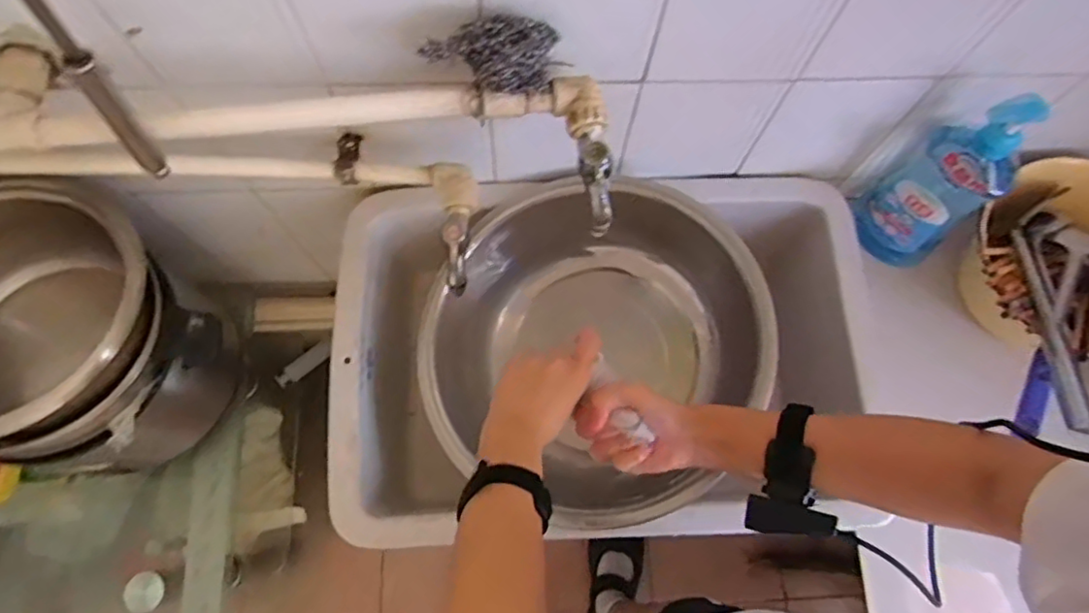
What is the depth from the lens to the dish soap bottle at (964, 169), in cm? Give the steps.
Edge pixels: (863, 247), (1046, 100)
Physical size parallel to the image plane ≈ 26.3 cm
Apparent size = sqrt((1046 - 863)^2 + (247 - 100)^2) = 235 px
Focal length ≈ 620 px
Distance from the camera = focal length * physical size / apparent size = 620 * 26.3 / 235 = 69.4 cm
